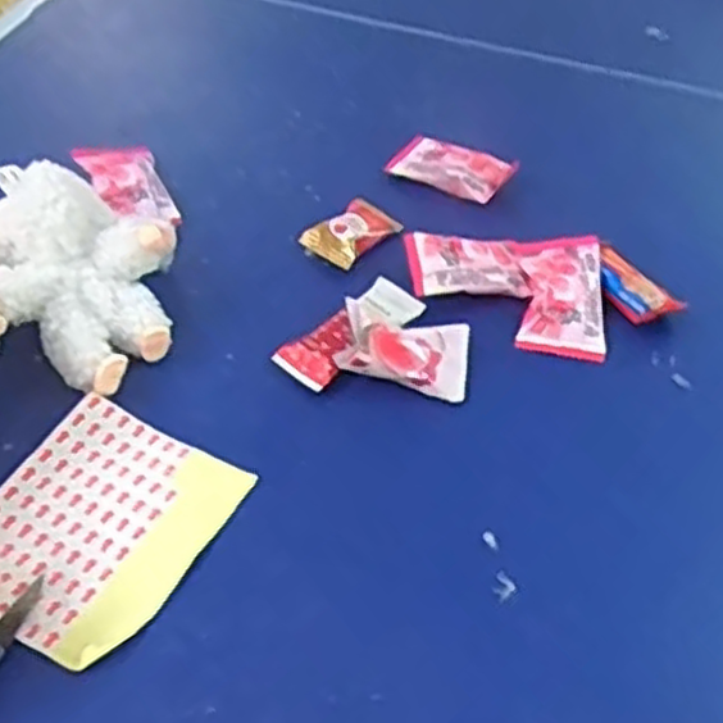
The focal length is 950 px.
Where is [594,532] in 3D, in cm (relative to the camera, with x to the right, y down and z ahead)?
(11.7, 8.6, 47.4)

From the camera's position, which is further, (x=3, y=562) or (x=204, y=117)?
(x=204, y=117)

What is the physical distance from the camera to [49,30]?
29.82 inches

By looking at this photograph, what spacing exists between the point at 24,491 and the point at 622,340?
1.098 feet

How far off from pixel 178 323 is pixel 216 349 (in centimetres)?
2.8

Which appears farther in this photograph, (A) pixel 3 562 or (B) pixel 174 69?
(B) pixel 174 69

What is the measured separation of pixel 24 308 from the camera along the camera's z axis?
1.645 ft

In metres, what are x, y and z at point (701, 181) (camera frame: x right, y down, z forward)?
(0.249, -0.132, 0.683)

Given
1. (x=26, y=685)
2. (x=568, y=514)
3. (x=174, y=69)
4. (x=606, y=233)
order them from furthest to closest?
(x=174, y=69), (x=606, y=233), (x=568, y=514), (x=26, y=685)

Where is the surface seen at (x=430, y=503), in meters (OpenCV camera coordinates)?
(0.034, 0.070, 0.468)

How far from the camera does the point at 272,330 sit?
545 millimetres

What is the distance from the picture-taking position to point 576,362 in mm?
544

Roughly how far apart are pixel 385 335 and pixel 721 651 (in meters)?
0.23

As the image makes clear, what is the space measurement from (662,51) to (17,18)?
21.19 inches

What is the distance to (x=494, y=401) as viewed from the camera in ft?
1.70

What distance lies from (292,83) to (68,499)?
1.242ft

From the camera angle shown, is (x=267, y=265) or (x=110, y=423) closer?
(x=110, y=423)

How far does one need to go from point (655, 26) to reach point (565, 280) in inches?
15.73

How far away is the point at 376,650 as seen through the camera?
426 mm

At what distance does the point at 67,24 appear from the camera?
76.0 centimetres

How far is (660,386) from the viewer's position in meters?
0.54

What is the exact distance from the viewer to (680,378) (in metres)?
0.54

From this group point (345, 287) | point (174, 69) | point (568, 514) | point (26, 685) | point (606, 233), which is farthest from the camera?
point (174, 69)
